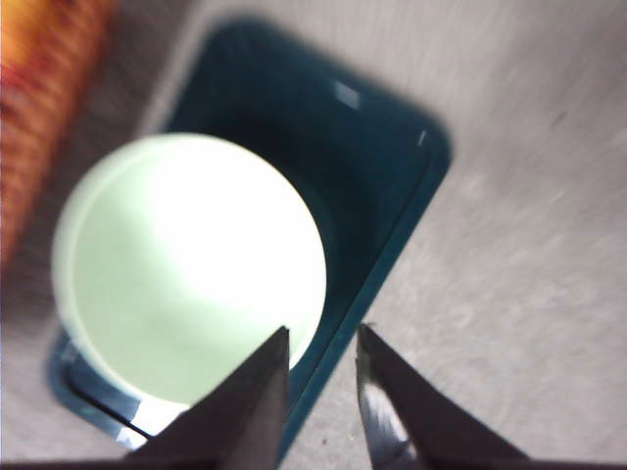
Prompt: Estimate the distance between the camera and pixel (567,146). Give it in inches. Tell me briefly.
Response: The camera is separated from pixel (567,146) by 10.2 inches.

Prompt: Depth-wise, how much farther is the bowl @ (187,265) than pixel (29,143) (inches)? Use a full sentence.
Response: The camera's distance to the bowl @ (187,265) is greater than its distance to pixel (29,143) by 1.9 inches.

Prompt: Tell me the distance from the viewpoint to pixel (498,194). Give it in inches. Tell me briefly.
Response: Pixel (498,194) is at a depth of 10.4 inches.

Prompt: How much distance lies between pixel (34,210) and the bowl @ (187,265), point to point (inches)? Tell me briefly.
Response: distance from pixel (34,210) to the bowl @ (187,265) is roughly 4.3 inches

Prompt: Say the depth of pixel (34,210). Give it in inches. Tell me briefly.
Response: From the lens, pixel (34,210) is about 11.2 inches away.

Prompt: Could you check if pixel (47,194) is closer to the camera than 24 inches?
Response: Yes

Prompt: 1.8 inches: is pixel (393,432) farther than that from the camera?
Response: Yes

